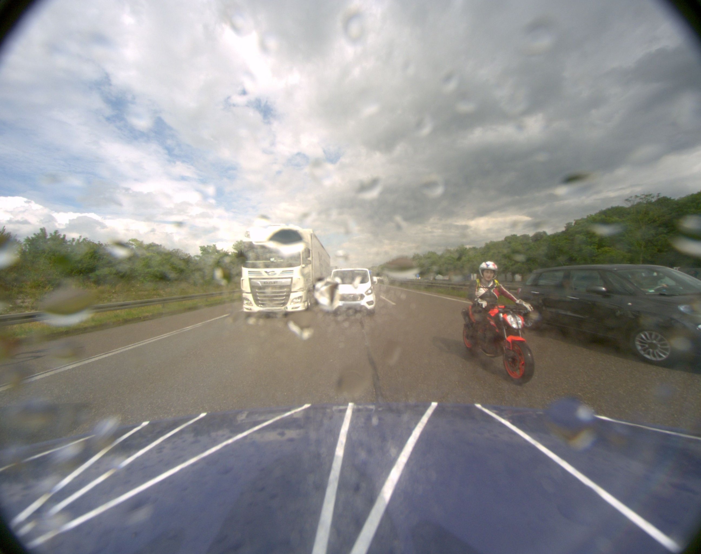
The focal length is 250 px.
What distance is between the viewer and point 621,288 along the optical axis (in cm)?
508

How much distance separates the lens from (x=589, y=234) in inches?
1503

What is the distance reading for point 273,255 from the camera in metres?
11.5

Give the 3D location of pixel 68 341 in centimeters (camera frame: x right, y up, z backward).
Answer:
(-858, -187, -746)

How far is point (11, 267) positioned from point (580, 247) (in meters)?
60.9

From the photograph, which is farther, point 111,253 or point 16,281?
point 111,253

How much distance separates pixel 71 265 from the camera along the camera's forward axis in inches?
623

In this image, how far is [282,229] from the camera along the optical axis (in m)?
9.96

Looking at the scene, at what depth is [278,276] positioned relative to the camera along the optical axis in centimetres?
955

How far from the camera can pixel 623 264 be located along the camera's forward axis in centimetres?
3329

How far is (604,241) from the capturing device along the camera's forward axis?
3686 centimetres

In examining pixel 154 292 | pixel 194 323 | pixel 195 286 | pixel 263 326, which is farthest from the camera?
pixel 195 286

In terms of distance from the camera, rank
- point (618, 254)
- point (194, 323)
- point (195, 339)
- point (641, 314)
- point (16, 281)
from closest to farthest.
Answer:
1. point (641, 314)
2. point (195, 339)
3. point (194, 323)
4. point (16, 281)
5. point (618, 254)

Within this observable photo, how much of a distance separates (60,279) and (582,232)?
59.4 metres

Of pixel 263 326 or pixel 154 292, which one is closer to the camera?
pixel 263 326

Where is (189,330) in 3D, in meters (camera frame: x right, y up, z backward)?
(-5.69, -1.77, -8.63)

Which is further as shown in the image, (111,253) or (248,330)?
(111,253)

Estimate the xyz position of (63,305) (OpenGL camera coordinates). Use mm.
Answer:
(-16155, -1431, -13778)

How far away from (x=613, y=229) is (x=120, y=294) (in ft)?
198

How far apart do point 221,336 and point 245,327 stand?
1.25m

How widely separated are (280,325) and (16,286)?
15.7 metres

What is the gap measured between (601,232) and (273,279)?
162 feet

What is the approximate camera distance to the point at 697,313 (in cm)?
346
